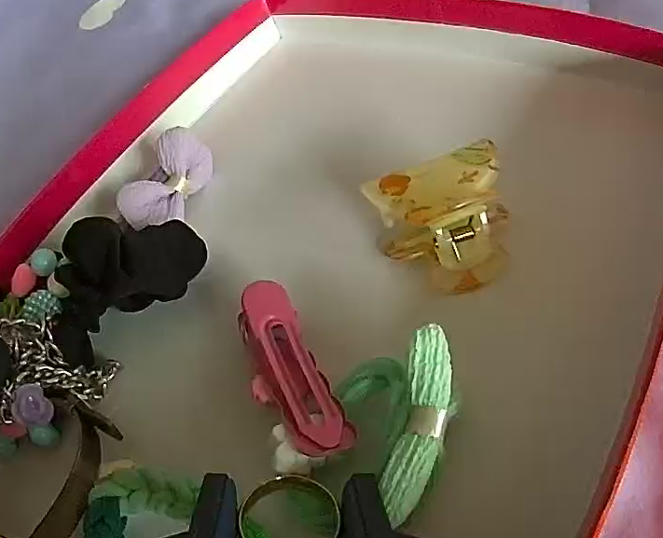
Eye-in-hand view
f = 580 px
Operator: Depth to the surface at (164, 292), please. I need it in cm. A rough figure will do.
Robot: 17
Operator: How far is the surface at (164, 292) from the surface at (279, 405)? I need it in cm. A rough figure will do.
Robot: 5
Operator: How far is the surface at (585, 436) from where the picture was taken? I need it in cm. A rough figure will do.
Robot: 12
